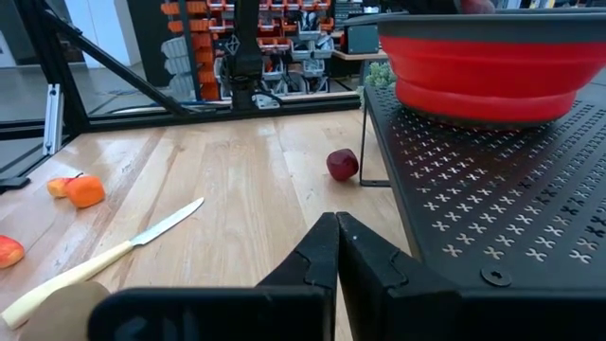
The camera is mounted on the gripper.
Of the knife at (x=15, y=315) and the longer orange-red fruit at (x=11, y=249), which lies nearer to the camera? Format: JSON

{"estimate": "knife"}

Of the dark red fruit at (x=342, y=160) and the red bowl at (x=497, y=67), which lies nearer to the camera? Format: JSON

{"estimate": "red bowl"}

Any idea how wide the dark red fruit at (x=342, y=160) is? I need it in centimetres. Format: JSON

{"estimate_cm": 4.1}

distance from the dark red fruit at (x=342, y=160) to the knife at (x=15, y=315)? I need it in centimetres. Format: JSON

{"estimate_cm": 36.8}

